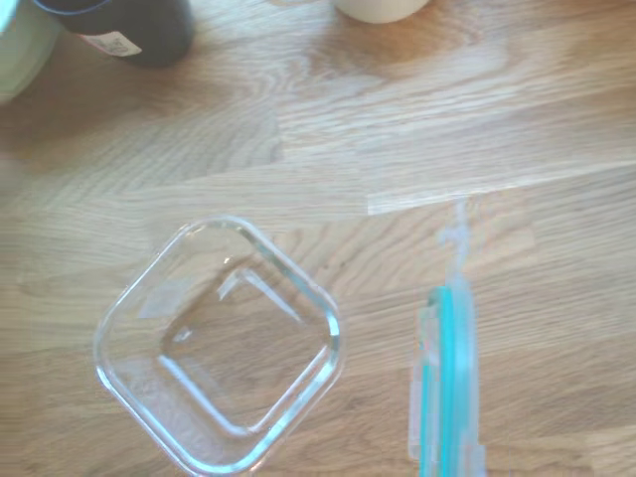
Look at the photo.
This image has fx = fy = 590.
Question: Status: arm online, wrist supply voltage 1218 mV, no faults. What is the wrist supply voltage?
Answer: The wrist supply voltage is 1218 mV.

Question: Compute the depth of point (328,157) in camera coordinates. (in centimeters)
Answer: 41.1

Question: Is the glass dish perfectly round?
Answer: No, the glass dish is square with rounded corners.

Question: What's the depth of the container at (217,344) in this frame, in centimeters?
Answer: 40.3

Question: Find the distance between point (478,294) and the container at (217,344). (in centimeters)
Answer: 17.5

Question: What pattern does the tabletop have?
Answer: Wood grain

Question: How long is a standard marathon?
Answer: A standard marathon is about 42.2 kilometres long.

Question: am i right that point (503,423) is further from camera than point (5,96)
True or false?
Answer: false

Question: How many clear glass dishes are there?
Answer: Just one

